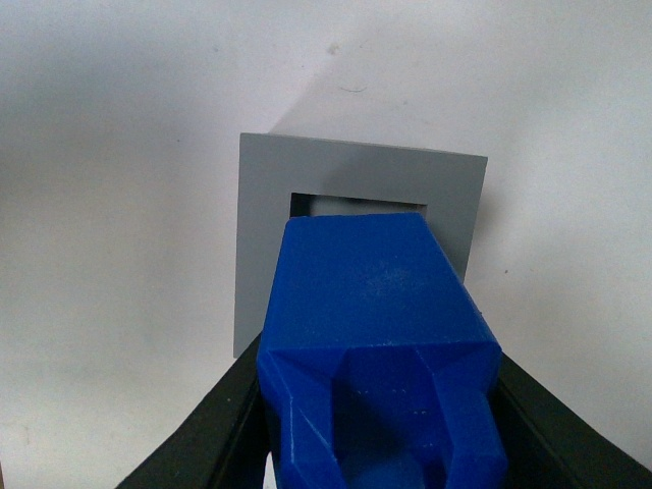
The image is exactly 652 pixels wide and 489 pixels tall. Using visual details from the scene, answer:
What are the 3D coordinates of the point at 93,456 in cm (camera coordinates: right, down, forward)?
(-15.2, 13.5, 26.1)

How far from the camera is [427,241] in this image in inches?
4.19

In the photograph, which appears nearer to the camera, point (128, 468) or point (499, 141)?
point (499, 141)

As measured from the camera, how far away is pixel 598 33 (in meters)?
0.211

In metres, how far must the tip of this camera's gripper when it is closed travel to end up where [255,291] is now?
0.068

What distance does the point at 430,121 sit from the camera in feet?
0.717

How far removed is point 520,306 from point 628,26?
0.530 ft

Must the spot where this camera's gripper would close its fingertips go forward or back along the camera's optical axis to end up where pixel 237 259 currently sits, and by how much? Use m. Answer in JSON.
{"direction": "forward", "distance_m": 0.055}

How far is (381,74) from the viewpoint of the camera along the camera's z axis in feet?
0.697

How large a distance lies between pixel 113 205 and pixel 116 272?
0.039m

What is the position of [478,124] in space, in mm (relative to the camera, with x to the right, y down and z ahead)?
(83, -68, 220)

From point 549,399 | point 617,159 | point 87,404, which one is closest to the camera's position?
point 549,399

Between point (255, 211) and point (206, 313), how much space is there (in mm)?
114

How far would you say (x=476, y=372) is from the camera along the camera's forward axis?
6.9cm

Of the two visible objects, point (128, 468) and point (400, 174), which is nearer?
point (400, 174)

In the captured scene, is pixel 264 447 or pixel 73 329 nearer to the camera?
pixel 264 447

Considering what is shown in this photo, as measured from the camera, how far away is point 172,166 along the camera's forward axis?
22.0 centimetres

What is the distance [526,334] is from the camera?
256 mm

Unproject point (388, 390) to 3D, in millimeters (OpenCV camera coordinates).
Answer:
(11, 25, 71)

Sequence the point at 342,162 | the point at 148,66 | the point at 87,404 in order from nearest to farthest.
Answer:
the point at 342,162
the point at 148,66
the point at 87,404

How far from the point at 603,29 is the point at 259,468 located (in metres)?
0.260

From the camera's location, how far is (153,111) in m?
0.213

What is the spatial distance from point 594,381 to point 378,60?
9.77 inches

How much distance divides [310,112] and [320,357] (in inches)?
6.78

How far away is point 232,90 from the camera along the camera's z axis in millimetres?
212

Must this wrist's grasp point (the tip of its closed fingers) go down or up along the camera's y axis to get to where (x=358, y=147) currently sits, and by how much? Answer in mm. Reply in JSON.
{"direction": "up", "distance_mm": 59}

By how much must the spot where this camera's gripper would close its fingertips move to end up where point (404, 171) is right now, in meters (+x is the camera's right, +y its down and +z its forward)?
(0.020, -0.050, 0.045)
